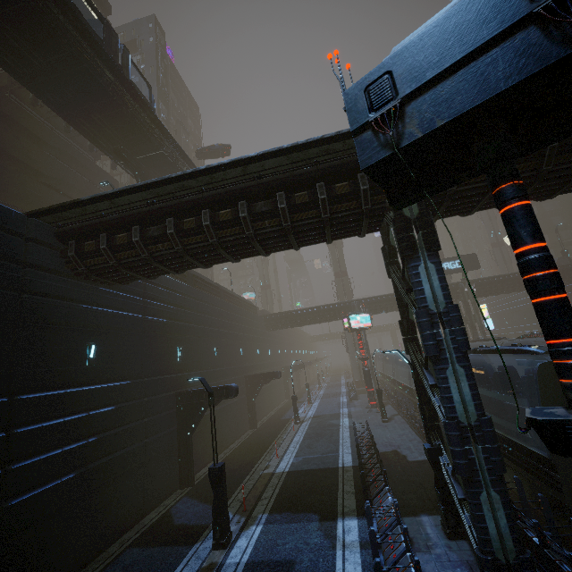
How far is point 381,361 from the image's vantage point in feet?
149

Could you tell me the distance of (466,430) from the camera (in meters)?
7.43

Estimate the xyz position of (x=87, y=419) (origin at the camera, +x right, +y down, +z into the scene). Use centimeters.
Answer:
(-747, 502, 1074)

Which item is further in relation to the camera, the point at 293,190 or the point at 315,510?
the point at 315,510

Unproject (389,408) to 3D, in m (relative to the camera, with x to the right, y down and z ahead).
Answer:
(9.88, 11.76, 27.36)

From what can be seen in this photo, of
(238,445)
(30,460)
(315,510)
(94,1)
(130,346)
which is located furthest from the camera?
(94,1)

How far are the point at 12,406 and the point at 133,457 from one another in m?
5.86

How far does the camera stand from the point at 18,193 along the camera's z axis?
67.1 feet

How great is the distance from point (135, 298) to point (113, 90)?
1330cm

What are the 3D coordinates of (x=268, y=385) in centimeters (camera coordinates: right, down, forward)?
(-220, 1257, 3606)

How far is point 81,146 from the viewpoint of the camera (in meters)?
28.6

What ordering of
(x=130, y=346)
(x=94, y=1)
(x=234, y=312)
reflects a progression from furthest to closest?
(x=94, y=1)
(x=234, y=312)
(x=130, y=346)

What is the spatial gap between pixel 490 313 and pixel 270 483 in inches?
2293

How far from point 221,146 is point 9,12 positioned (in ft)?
77.1

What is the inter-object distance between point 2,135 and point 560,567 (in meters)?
33.8

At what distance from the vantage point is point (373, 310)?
3734cm

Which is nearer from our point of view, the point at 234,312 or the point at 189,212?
the point at 189,212

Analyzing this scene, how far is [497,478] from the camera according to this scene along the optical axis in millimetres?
7102

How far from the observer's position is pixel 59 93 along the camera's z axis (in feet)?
56.7

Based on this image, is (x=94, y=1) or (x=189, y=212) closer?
(x=189, y=212)

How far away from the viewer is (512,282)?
34750mm

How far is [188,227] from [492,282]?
3821 cm

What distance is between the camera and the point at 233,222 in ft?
32.7
